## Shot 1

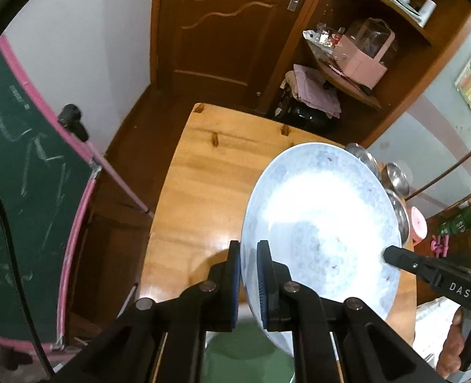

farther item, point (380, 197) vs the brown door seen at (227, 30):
the brown door seen at (227, 30)
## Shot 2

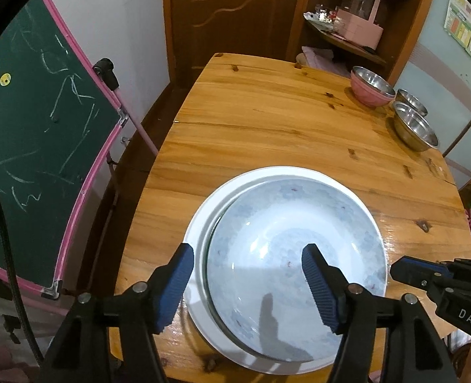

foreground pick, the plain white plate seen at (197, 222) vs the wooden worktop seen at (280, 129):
the plain white plate
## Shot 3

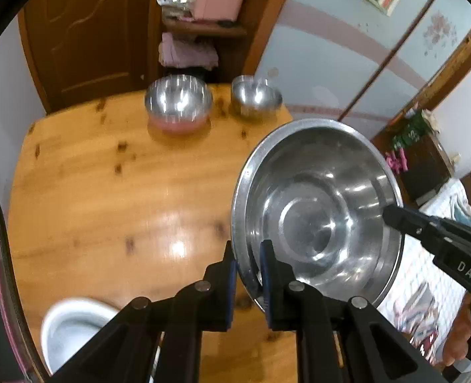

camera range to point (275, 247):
6.0 in
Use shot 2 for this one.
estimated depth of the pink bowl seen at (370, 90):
13.3 in
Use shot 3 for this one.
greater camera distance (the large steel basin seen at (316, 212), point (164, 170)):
point (164, 170)
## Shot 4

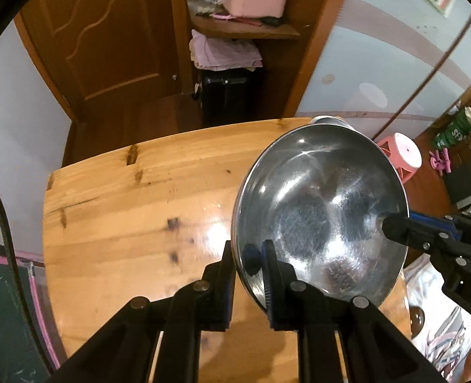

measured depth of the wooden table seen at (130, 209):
11.5 in
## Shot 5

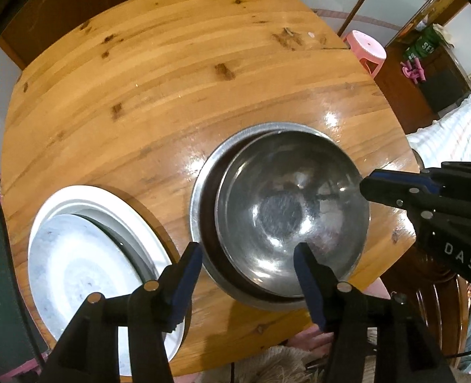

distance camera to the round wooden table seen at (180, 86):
8.5 in
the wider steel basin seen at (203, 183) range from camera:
5.8 in
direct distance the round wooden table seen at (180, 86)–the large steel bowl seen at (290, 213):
7.4 in
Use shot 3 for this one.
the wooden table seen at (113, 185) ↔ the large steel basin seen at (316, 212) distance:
11.9 in
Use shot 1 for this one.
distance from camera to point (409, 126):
24.9 in
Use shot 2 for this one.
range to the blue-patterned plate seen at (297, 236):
7.9 in
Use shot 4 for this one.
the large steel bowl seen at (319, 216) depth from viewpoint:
5.4 in
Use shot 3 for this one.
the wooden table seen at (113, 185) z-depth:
11.6 in
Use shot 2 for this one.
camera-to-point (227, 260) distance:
7.1 in
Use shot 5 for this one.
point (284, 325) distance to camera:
7.2 in
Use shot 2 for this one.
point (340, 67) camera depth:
36.7 in
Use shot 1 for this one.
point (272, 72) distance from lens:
47.4 in
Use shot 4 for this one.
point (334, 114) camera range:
32.5 in
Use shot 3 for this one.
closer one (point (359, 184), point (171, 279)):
point (359, 184)
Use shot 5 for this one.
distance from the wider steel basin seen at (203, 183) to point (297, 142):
3.1 in
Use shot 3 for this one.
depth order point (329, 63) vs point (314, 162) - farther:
point (329, 63)
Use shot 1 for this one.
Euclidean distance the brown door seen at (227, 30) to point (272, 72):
16.8 in
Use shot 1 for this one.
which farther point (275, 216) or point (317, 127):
point (317, 127)
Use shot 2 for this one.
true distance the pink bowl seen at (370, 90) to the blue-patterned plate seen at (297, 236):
14.9 in
